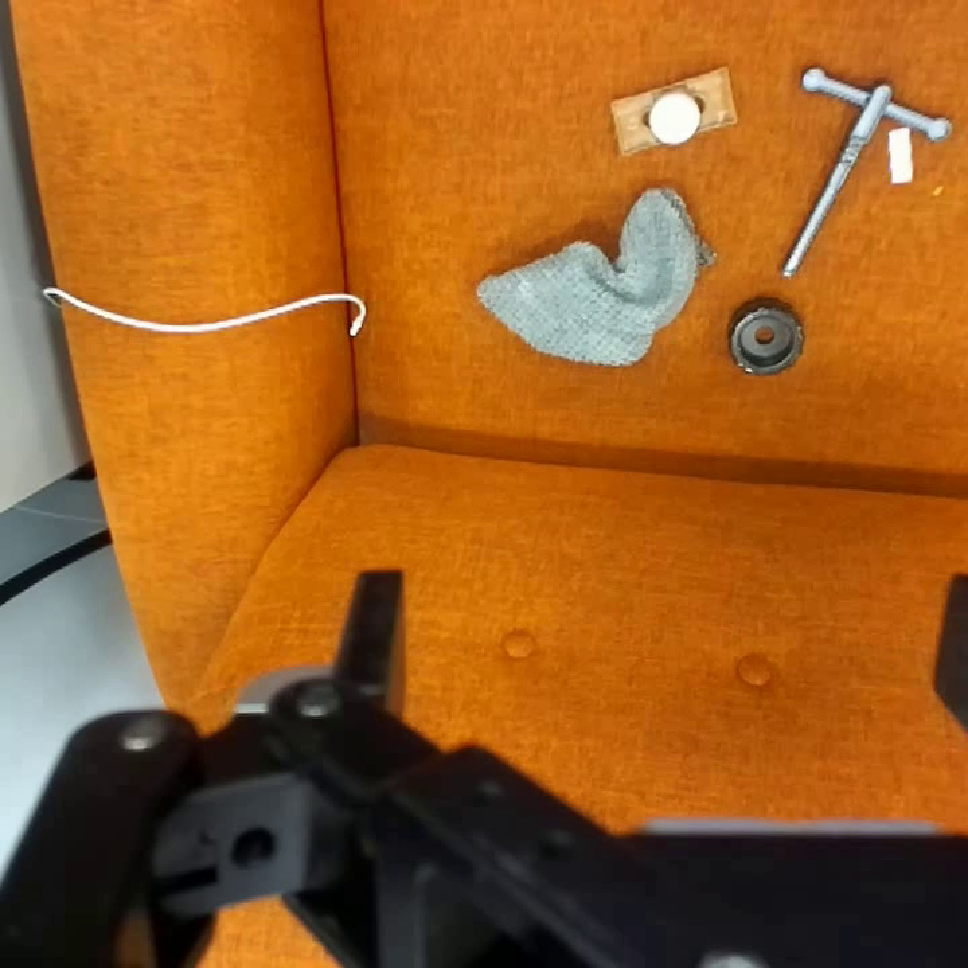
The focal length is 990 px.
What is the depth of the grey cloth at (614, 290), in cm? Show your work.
Actual span ≈ 16.7 cm
Edge pixels: (525, 339), (702, 243)
Span in the image = √((702 − 525)² + (339 − 243)²) = 201 px
Depth = focal length × actual span / span in the image = 990 × 16.7 / 201 = 82.3 cm
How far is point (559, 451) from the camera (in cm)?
94.3
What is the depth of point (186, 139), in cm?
75.4
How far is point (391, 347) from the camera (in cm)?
94.9
